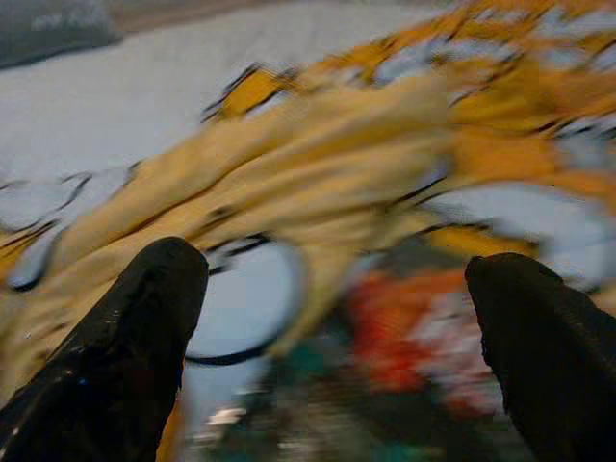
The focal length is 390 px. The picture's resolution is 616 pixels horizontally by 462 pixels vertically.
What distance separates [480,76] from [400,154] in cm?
32.1

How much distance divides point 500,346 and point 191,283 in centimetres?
7.2

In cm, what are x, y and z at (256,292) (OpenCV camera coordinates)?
(-3.0, 3.7, 23.1)

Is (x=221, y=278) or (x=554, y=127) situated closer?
(x=221, y=278)

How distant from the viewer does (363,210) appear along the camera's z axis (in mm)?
271

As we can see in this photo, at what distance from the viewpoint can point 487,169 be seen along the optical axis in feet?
1.10

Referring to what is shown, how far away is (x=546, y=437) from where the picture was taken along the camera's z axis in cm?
7.2

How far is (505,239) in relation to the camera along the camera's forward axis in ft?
0.86

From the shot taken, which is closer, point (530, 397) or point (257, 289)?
point (530, 397)

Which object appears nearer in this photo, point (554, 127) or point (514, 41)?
point (554, 127)

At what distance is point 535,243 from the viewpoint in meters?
0.26

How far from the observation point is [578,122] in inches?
15.66

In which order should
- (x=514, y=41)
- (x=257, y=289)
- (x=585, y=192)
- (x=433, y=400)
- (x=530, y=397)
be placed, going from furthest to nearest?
(x=514, y=41), (x=585, y=192), (x=257, y=289), (x=433, y=400), (x=530, y=397)

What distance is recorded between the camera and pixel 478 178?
0.32 meters

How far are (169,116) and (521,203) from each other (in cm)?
46.0

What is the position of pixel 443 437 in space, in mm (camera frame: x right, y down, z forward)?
(59, 91, 172)

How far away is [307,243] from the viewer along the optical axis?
25.8cm

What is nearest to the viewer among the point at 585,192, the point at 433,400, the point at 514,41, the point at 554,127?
the point at 433,400

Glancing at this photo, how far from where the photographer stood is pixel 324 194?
10.68 inches

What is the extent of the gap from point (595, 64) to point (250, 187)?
0.53 meters

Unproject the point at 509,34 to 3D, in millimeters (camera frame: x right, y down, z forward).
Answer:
(357, -345, 691)

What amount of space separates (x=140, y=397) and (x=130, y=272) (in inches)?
0.95

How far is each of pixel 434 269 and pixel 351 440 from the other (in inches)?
4.42
